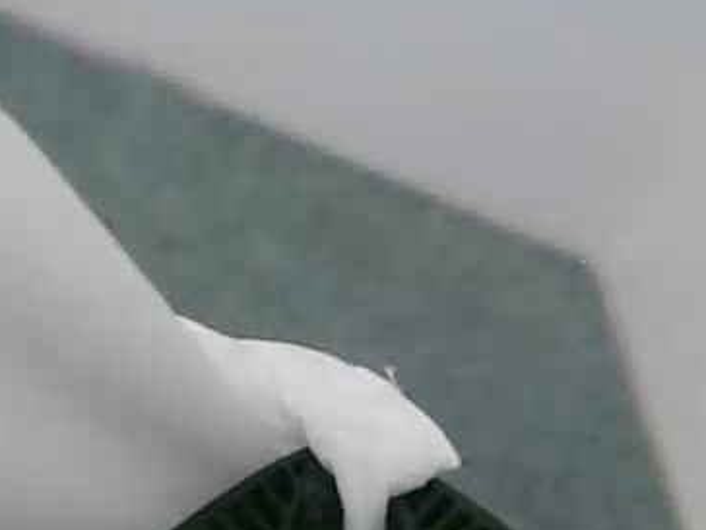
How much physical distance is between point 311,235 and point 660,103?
281mm

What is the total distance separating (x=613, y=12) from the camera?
58.4 cm

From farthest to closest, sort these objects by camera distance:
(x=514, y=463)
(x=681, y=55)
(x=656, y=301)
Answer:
(x=656, y=301) → (x=681, y=55) → (x=514, y=463)

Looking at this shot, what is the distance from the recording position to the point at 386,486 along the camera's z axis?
119mm

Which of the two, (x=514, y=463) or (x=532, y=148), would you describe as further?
(x=532, y=148)

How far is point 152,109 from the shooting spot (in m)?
0.56

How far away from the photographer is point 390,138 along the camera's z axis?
650 mm

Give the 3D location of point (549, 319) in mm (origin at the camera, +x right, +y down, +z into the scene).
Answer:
(152, 42, 666)

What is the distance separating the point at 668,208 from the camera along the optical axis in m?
0.69

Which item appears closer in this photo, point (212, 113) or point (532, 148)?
point (212, 113)

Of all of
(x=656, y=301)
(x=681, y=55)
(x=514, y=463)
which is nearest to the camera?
(x=514, y=463)

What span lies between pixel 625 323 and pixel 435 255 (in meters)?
0.19

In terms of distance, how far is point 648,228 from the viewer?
2.300ft

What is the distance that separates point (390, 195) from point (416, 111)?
0.06m

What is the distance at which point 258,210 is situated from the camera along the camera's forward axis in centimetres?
56.2

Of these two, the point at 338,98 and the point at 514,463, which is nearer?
the point at 514,463

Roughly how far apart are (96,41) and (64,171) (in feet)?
0.41

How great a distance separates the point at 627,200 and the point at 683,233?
0.186ft

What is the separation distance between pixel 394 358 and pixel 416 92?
0.646ft

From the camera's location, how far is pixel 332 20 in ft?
1.90

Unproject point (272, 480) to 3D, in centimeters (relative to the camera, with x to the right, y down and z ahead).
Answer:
(-1.1, 3.0, 11.9)

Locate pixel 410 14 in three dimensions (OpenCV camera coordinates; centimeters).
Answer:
(3.8, -16.2, 57.9)

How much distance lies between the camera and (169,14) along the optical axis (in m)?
0.57
